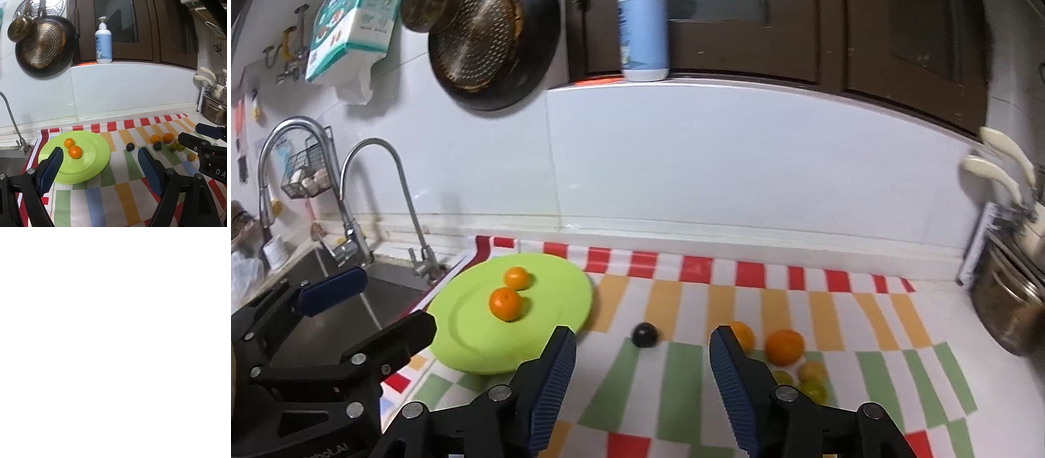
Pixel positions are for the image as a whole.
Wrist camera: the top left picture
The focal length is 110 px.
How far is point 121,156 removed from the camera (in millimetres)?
315

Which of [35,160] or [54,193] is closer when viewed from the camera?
[54,193]

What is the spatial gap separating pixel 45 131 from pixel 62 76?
22.4 centimetres

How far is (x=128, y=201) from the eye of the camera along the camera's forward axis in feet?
0.616

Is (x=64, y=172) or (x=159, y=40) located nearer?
(x=64, y=172)

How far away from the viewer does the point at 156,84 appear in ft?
1.507

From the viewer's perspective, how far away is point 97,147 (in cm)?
33.6

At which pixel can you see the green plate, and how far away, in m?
(94, 170), 0.252 m

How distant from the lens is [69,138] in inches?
13.34

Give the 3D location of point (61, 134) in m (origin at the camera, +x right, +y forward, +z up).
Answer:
(-0.187, 0.373, -0.076)

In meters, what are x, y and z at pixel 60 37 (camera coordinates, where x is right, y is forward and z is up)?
(-0.149, 0.251, 0.228)

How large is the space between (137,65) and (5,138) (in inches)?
26.35

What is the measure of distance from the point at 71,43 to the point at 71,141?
310 mm

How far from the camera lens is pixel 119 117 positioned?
0.459 meters

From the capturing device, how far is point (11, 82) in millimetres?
284

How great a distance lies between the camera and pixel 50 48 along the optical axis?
0.258 metres

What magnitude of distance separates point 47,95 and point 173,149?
46.6 cm

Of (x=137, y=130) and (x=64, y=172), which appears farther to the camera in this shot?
(x=137, y=130)
